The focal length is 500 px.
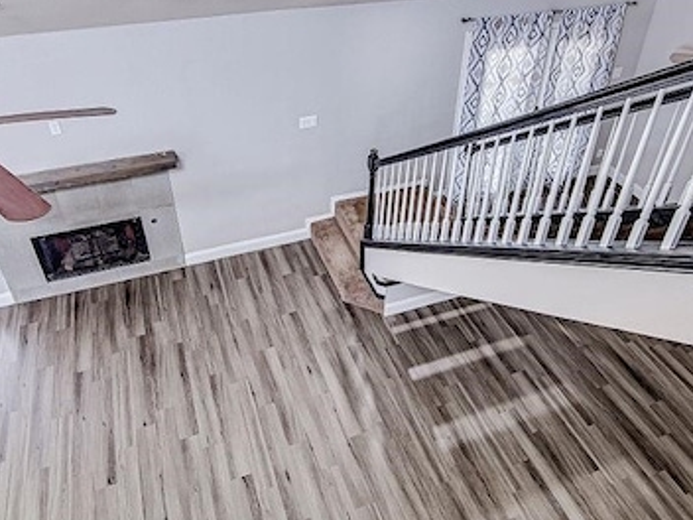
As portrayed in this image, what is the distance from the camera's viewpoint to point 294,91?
4.49 m

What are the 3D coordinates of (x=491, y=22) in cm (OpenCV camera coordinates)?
(142, -233, 463)

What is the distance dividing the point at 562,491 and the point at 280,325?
2.47 m

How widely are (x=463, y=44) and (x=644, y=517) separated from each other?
13.4ft

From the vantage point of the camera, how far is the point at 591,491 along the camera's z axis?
11.2 feet

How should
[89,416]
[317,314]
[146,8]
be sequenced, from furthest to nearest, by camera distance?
[317,314], [89,416], [146,8]

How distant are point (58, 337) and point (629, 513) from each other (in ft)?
14.8

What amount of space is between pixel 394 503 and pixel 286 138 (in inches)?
124

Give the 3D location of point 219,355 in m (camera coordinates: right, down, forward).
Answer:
(-1.03, 0.76, 4.34)

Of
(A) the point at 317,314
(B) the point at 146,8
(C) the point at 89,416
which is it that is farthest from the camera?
(A) the point at 317,314

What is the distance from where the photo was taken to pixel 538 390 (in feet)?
13.1

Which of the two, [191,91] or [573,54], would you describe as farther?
[573,54]

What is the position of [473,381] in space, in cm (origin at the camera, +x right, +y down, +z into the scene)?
(101, 93, 408)

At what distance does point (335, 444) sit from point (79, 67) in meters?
3.36

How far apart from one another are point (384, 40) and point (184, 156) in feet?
6.98

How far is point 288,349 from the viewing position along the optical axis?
4352 millimetres

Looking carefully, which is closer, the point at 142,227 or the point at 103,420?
the point at 103,420

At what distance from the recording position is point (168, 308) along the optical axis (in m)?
4.79

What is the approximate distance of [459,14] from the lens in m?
4.55

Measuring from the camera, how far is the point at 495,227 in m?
2.69

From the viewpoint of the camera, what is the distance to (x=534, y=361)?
4.20m

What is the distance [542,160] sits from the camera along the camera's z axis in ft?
7.14

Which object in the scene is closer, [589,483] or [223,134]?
[589,483]
